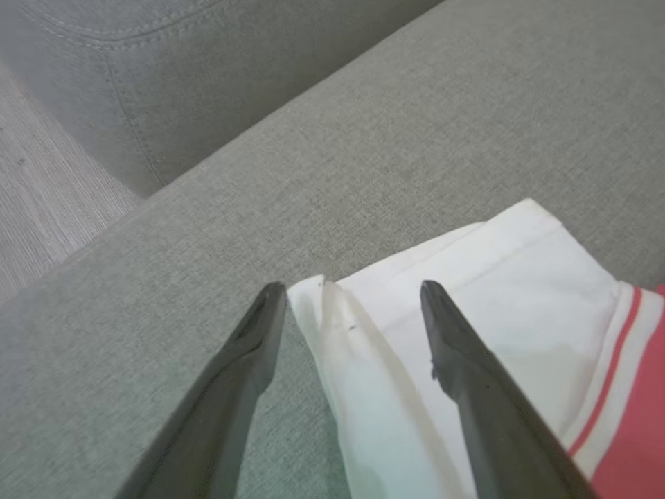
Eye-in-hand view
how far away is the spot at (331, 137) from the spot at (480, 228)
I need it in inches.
3.3in
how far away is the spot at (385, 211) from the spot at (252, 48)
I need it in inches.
7.2in
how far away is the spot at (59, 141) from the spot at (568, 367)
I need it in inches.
27.7in
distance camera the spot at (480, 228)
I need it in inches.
5.8in
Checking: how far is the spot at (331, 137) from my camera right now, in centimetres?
17.0cm
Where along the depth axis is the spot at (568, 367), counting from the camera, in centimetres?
12.4cm
